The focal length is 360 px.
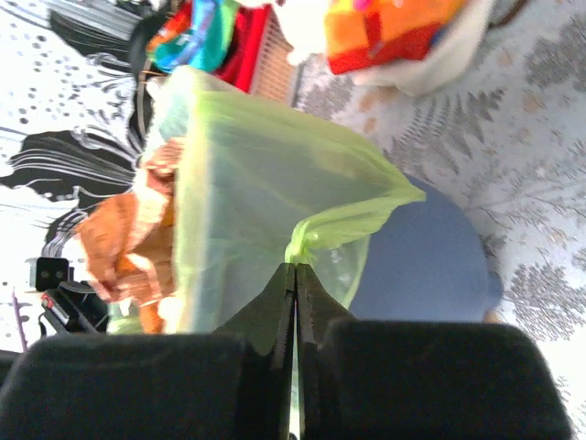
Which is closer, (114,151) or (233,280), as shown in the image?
(233,280)

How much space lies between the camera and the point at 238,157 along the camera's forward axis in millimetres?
167

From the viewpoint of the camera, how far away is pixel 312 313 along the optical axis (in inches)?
3.53

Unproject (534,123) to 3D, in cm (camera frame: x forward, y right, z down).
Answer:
(30.4, 20.8, -8.8)

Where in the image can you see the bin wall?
[421, 257]

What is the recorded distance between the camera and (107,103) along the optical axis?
0.805m

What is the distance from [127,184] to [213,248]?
757 mm

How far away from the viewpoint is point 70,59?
30.19 inches

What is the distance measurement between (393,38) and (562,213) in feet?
0.811

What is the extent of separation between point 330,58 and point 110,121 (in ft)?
1.826

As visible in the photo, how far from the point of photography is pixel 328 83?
0.594 metres

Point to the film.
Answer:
(247, 183)

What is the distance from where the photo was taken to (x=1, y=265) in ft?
2.232

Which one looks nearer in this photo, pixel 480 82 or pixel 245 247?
pixel 245 247

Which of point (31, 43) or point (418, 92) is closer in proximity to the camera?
point (418, 92)

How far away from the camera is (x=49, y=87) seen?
74.3 centimetres

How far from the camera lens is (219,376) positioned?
0.105 ft

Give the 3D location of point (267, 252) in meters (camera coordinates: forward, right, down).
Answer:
(0.171, -0.013, 0.013)

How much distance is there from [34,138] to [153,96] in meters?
0.279
